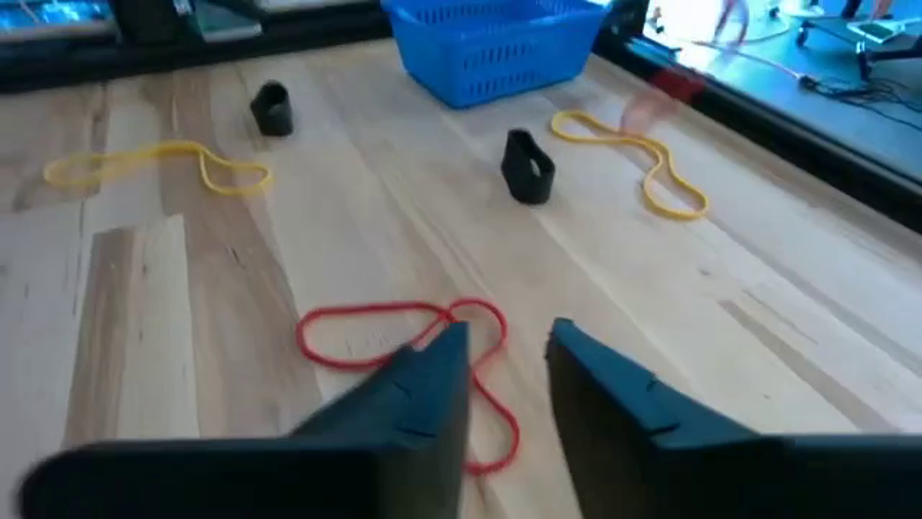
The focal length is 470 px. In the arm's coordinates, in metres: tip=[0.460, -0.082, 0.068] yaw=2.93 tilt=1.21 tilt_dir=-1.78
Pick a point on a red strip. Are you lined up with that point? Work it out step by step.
Red strip: at (356, 365)
Going straight down, the gripper lands at: (500, 479)
Gap right in the picture: about -0.057 m
Gap up in the picture: about 0.044 m
Picture right, in the arm's axes = (cos(yaw), sin(yaw)) = (cos(2.93), sin(2.93)) = (-0.978, 0.210)
Picture up, in the arm's axes = (-sin(yaw), cos(yaw)) = (-0.210, -0.978)
Move = gap right * picture right + gap up * picture up = -0.057 * (-0.978, 0.210) + 0.044 * (-0.210, -0.978) = (0.047, -0.055) m
Target = tip + move = (0.460, -0.082) + (0.047, -0.055) = (0.507, -0.137) m
Distance to move = sqrt(0.047^2 + (-0.055)^2) = 0.072 m
Lined up (within 0.02 m)? 0.072 >= 0.02, so no
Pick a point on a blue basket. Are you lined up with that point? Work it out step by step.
Blue basket: at (487, 49)
Going straight down, the gripper lands at: (500, 479)
Gap right in the picture: about 0.001 m
Gap up in the picture: about 0.274 m
Picture right, in the arm's axes = (cos(yaw), sin(yaw)) = (cos(2.93), sin(2.93)) = (-0.978, 0.210)
Picture up, in the arm's axes = (-sin(yaw), cos(yaw)) = (-0.210, -0.978)
Move = gap right * picture right + gap up * picture up = 0.001 * (-0.978, 0.210) + 0.274 * (-0.210, -0.978) = (-0.059, -0.268) m
Target = tip + move = (0.460, -0.082) + (-0.059, -0.268) = (0.401, -0.350) m
Distance to move = sqrt((-0.059)^2 + (-0.268)^2) = 0.274 m
Lined up (within 0.02 m)? 0.274 >= 0.02, so no
